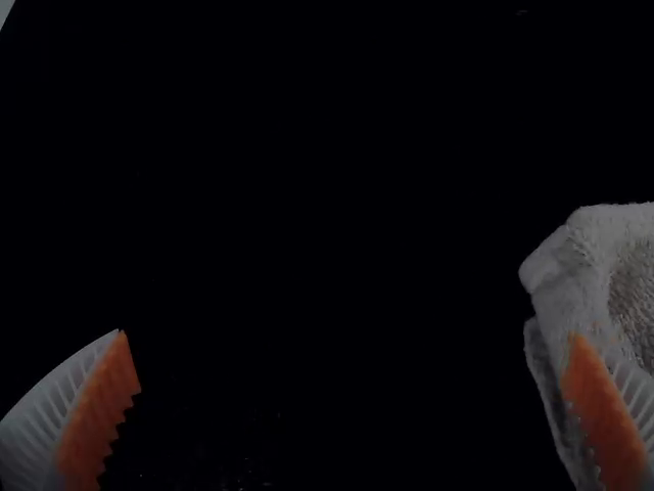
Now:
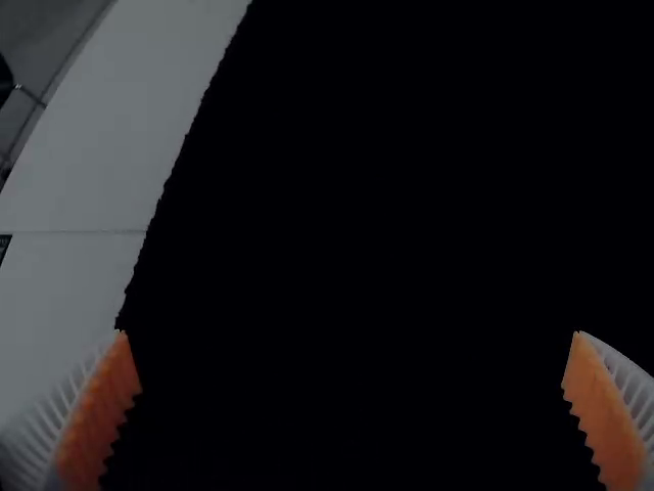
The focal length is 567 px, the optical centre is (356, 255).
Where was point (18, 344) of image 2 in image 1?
out of view
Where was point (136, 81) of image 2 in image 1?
out of view
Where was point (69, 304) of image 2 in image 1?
out of view
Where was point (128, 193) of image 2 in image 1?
out of view
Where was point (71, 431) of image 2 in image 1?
on the gripper
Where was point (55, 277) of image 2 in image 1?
out of view
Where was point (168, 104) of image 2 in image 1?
out of view
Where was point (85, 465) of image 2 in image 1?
on the gripper
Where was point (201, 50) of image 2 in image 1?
out of view
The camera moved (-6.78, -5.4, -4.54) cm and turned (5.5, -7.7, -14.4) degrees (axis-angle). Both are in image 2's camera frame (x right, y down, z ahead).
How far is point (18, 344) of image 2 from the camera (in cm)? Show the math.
Same point in image 1: out of view, so can't triangulate
Depth by eye: about 31.1 cm
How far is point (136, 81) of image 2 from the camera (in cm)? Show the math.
Same point in image 1: out of view, so can't triangulate
Depth by eye: about 43.3 cm
